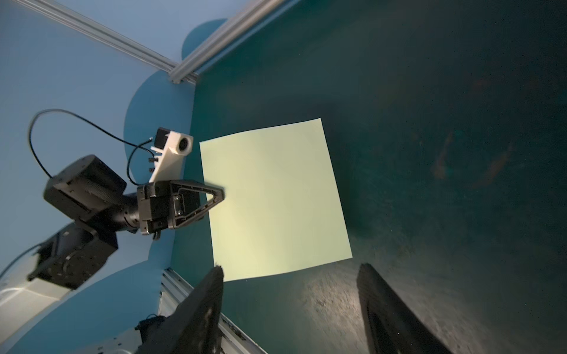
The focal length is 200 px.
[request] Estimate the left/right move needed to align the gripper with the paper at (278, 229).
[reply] 0.7 cm left
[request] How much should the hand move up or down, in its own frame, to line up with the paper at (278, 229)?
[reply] 11.0 cm down
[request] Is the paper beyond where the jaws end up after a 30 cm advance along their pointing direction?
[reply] nope
